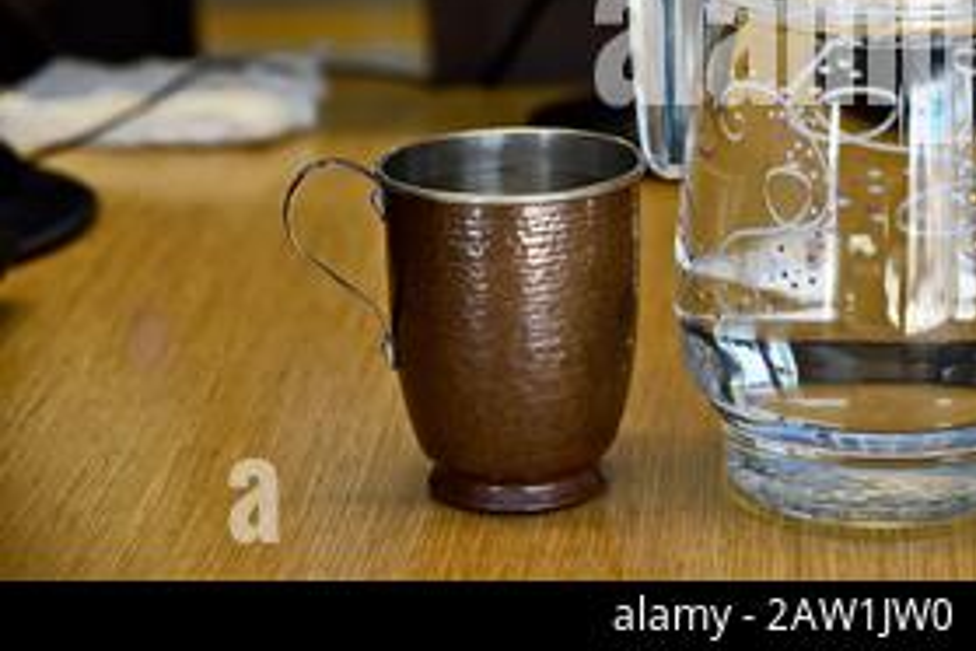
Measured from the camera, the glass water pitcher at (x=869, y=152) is 1.20 m away.
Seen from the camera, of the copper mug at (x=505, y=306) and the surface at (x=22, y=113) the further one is the surface at (x=22, y=113).
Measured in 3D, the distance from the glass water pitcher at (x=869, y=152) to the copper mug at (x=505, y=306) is 0.12 m.
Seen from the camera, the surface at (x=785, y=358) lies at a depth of 1.22 m.
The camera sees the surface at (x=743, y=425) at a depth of 1.24 m.
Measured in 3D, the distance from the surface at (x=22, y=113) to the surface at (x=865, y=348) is 0.60 m.
